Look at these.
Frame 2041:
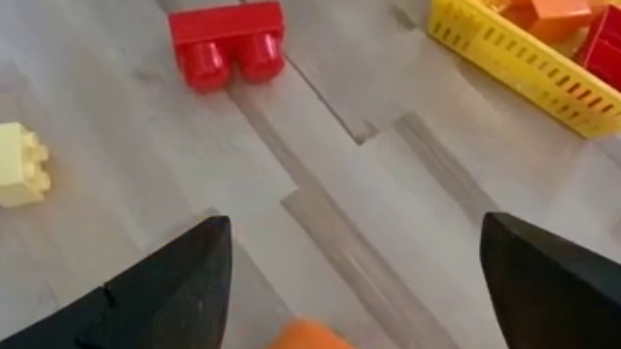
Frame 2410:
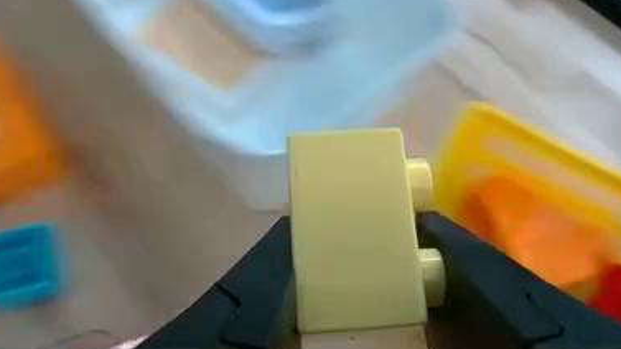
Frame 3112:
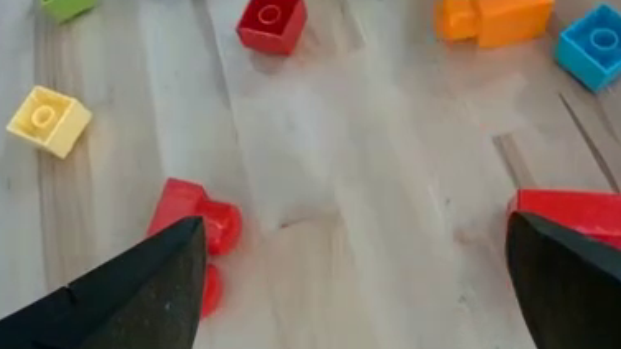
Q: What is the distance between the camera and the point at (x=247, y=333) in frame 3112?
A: 10.4 inches from the camera.
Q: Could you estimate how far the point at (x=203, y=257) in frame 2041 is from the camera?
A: Looks like 3.4 inches.
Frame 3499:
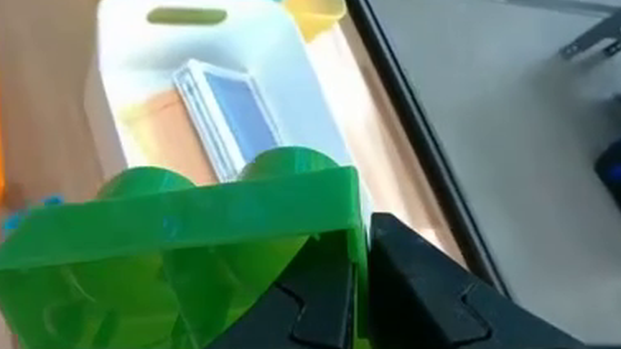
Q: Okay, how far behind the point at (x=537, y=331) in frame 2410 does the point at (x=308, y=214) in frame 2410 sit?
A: Approximately 1.0 inches.
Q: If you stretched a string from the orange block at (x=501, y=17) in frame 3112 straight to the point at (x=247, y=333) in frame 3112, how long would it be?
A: 8.2 inches
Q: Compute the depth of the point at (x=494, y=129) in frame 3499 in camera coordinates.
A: 86.7 inches from the camera.
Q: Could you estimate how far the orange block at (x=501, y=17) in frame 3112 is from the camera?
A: The camera is 11.0 inches from the orange block at (x=501, y=17) in frame 3112.
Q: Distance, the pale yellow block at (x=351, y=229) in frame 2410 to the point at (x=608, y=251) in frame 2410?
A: roughly 9.2 inches
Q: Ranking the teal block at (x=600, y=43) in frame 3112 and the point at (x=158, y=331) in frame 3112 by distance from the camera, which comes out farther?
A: The farther one is the teal block at (x=600, y=43) in frame 3112.
